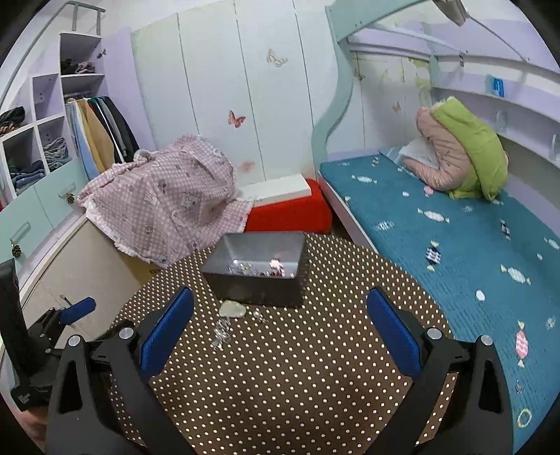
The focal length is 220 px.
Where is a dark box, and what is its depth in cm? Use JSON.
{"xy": [255, 248], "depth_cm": 36.9}
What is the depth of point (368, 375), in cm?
19.0
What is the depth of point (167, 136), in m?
1.295
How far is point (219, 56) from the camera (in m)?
1.052
